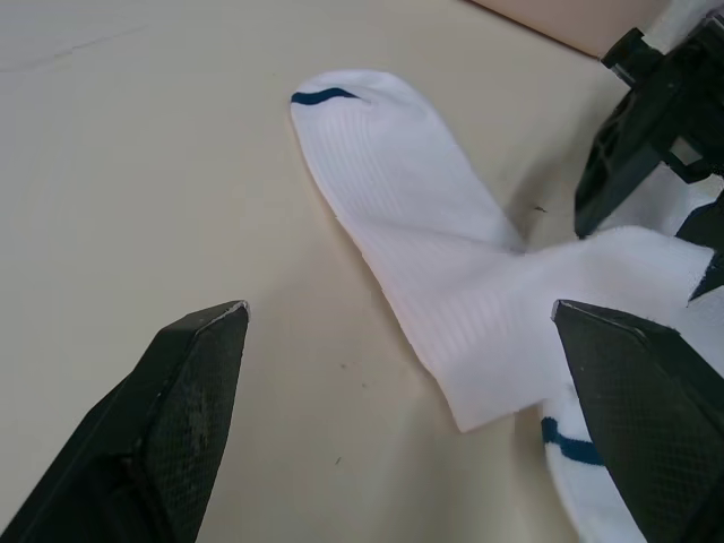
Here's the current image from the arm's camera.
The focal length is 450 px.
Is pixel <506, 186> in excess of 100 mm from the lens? Yep
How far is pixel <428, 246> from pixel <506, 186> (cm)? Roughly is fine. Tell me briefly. The Euclidean distance from pixel <428, 246> to pixel <506, 186> measures 7 cm.
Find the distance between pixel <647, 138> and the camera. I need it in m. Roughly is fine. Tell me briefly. In this image, the depth of pixel <647, 138> is roughly 0.17 m.
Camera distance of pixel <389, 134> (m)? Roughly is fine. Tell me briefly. Pixel <389, 134> has a depth from the camera of 0.23 m.
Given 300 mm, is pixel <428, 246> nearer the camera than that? Yep
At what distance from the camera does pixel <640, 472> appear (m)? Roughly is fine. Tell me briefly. The range from the camera to pixel <640, 472> is 0.07 m.
